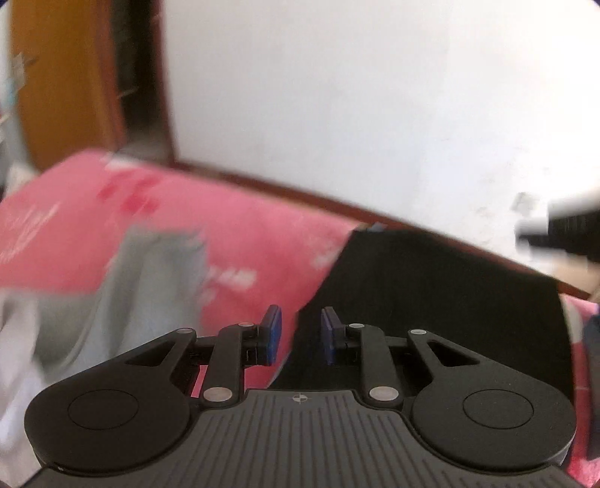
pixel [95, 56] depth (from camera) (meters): 1.156
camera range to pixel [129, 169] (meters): 0.458
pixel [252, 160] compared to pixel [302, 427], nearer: pixel [302, 427]
